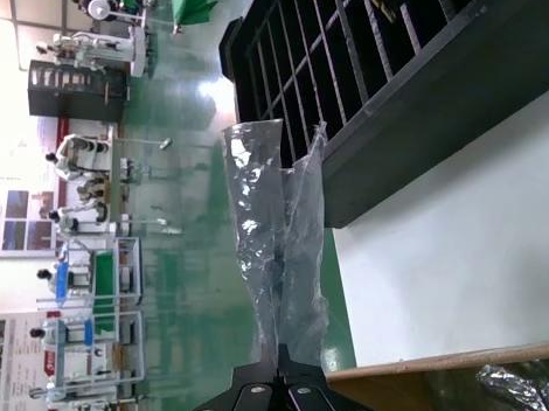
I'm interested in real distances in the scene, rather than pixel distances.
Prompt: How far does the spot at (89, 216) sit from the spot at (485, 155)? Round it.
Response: 22 feet

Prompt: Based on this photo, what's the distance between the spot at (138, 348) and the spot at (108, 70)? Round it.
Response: 14 feet

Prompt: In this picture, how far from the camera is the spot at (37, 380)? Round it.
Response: 21 feet

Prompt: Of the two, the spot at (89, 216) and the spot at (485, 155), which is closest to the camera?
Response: the spot at (485, 155)

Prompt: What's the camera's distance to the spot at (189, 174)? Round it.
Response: 15 feet

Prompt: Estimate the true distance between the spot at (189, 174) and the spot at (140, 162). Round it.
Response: 8 feet

